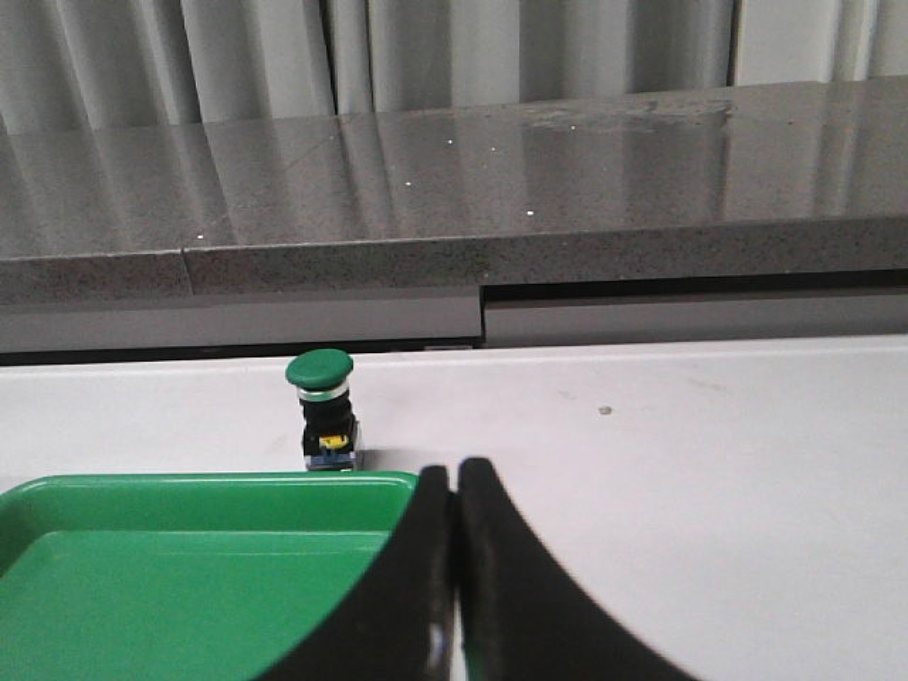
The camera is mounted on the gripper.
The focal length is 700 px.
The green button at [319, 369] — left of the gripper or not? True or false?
True
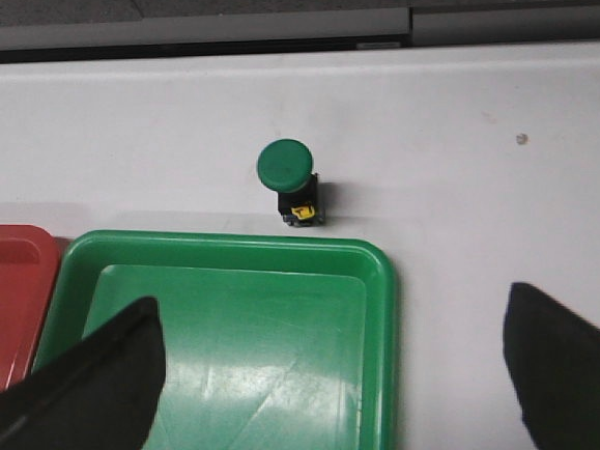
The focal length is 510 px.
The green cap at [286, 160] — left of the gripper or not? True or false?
True
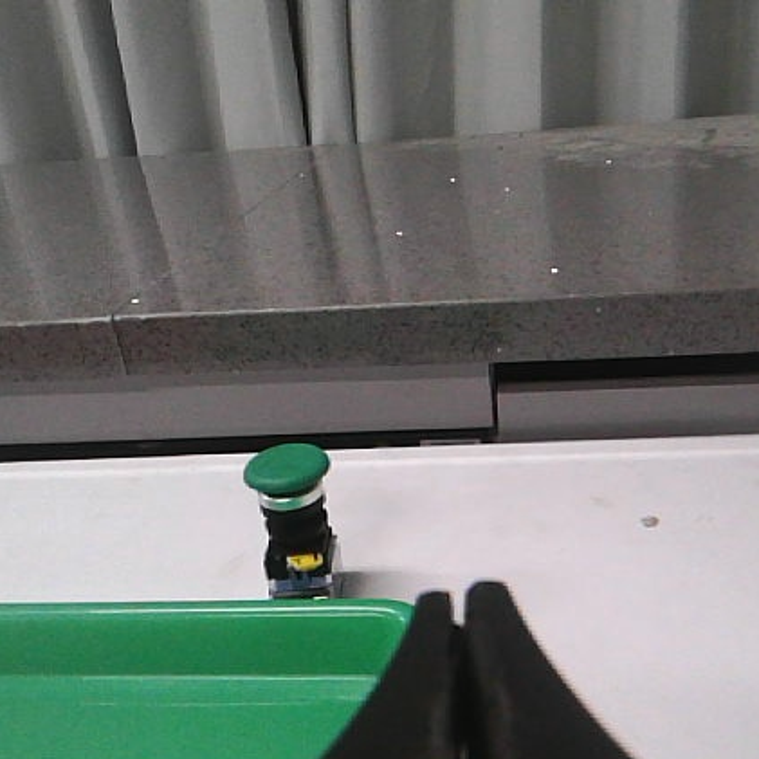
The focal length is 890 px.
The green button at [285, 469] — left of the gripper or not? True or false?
True
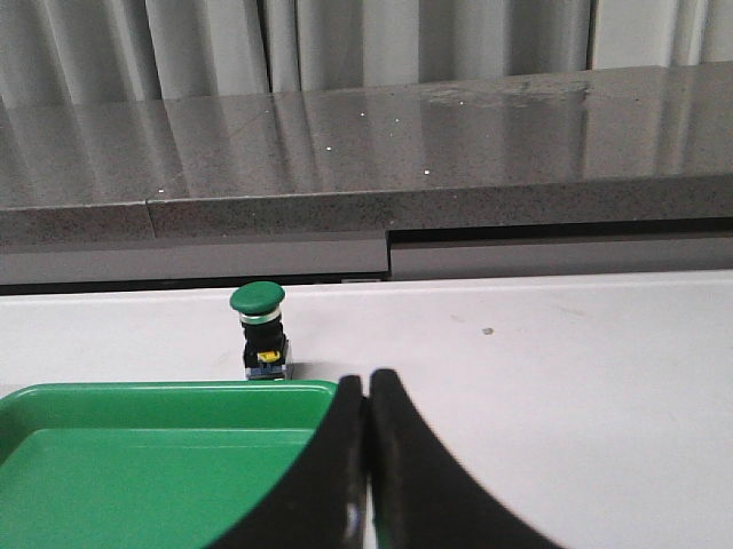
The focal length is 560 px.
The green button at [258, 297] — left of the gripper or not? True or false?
True
